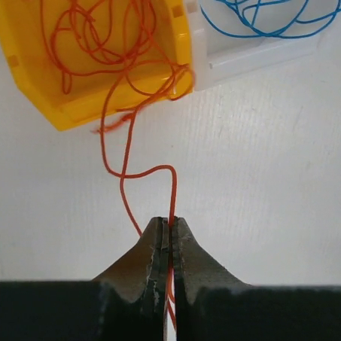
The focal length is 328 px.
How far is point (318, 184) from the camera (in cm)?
34.3
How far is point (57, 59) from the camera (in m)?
0.279
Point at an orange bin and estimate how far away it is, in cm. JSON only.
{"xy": [78, 113], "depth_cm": 26.4}
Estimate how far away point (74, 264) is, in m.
0.349
